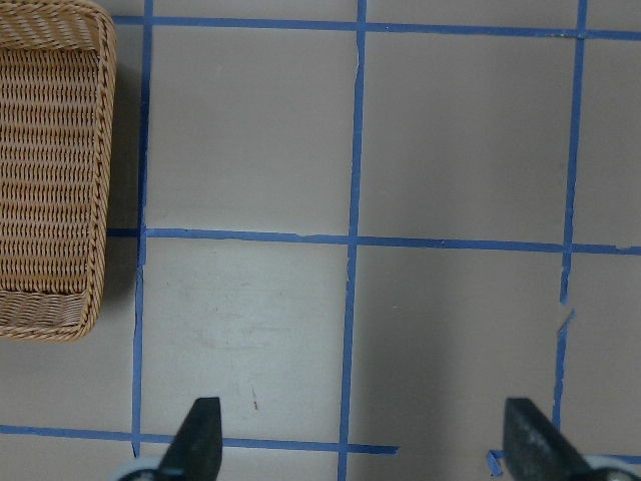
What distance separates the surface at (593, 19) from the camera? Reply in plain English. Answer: About 510 millimeters.
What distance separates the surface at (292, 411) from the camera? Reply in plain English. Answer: About 533 millimeters.
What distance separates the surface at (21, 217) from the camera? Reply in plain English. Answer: About 522 millimeters.
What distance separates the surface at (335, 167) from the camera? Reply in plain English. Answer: About 522 millimeters.
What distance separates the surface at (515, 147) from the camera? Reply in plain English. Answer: About 517 millimeters.
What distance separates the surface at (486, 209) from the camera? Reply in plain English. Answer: About 520 millimeters.
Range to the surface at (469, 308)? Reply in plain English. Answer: I'd say 525 millimeters.
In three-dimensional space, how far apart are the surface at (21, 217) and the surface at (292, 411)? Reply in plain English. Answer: Looks like 377 millimeters.
